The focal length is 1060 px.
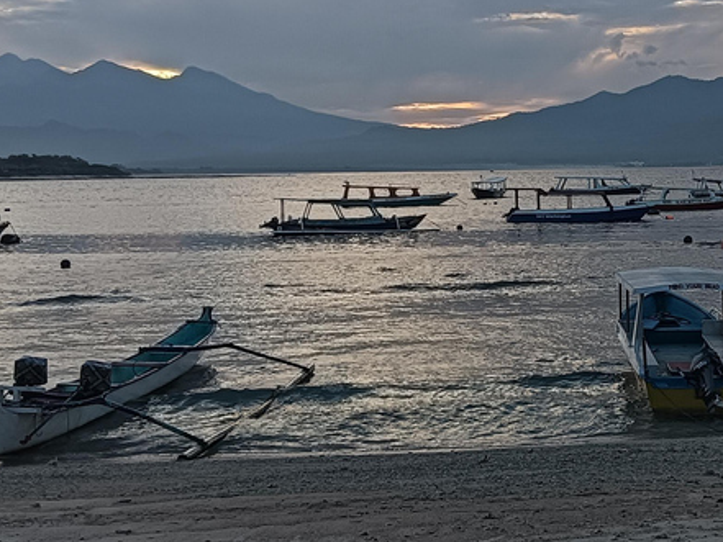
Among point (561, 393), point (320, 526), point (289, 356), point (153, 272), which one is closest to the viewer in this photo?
point (320, 526)

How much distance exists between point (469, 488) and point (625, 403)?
7.35m

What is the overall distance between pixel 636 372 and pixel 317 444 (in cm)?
630

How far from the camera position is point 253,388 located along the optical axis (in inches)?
832

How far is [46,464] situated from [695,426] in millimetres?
10332

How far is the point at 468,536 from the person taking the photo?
1085 cm

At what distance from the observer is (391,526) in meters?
11.3

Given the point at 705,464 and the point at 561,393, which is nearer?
the point at 705,464

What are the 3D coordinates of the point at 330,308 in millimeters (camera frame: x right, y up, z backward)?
(-1017, -1219, -34275)

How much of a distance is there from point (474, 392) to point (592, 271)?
27.2m

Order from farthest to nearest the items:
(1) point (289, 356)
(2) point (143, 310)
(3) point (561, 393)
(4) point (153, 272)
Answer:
(4) point (153, 272) → (2) point (143, 310) → (1) point (289, 356) → (3) point (561, 393)

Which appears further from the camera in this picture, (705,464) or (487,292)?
(487,292)

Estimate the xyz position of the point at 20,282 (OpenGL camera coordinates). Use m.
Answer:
(-14.51, -0.50, -44.23)

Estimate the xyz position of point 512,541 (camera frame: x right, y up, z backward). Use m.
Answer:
(1.48, -2.66, -10.62)

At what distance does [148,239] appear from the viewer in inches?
2731

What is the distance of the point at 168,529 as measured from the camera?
11.3 meters

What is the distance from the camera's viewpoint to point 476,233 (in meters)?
74.8

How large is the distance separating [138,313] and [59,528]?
22.8 meters

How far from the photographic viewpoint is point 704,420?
18.0 m

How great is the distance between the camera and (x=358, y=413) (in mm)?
18946

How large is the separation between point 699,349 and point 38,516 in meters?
13.7

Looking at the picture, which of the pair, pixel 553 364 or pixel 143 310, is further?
pixel 143 310

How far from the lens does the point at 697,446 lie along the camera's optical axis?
51.7 feet
